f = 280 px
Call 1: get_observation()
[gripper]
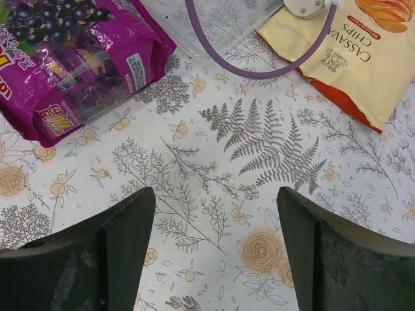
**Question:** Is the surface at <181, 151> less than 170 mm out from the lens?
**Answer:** nope

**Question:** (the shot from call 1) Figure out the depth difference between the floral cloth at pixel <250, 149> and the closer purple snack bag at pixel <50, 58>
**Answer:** 90 mm

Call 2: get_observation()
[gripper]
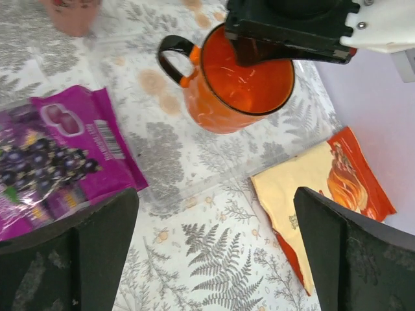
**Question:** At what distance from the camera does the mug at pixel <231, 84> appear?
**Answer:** 297 mm

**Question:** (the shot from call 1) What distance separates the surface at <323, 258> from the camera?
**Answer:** 86 mm

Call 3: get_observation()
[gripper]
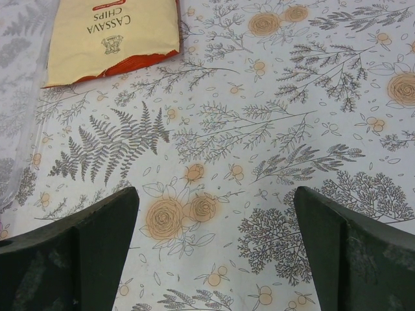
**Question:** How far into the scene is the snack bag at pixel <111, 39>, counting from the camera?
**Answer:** 385 mm

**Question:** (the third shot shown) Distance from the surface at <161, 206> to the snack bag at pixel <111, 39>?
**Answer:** 244 mm

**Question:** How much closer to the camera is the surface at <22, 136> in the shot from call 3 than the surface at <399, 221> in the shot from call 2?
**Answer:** 162 mm

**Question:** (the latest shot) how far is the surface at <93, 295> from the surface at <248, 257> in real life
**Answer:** 178 mm

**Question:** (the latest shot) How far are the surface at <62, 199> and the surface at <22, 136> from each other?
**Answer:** 120 mm

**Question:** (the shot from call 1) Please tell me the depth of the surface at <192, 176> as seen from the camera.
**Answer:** 295 mm

